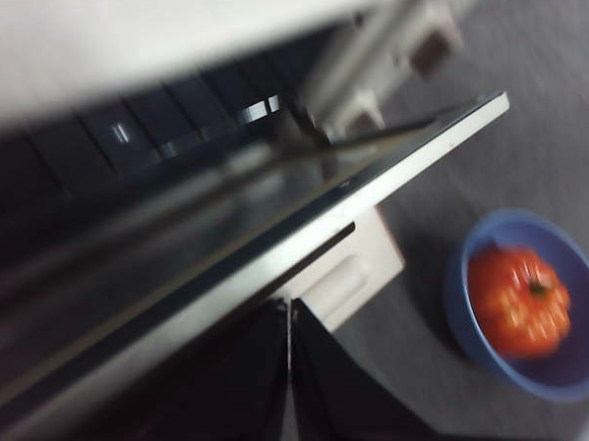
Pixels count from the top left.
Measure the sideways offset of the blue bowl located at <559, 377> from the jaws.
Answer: The horizontal offset in the image from the tool tip to the blue bowl located at <559, 377> is 19.9 cm to the right.
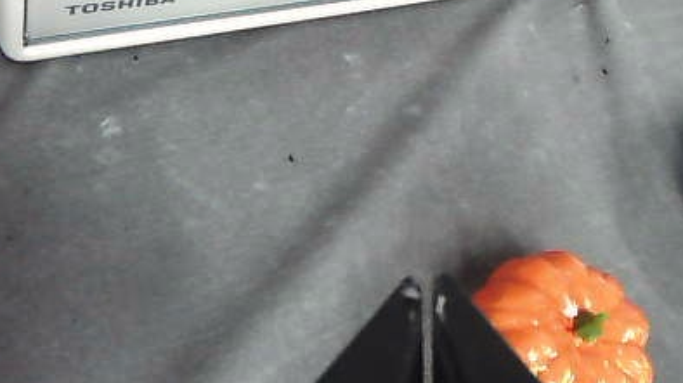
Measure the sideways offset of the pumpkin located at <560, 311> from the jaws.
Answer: The horizontal offset in the image from the tool tip to the pumpkin located at <560, 311> is 5.7 cm to the right.
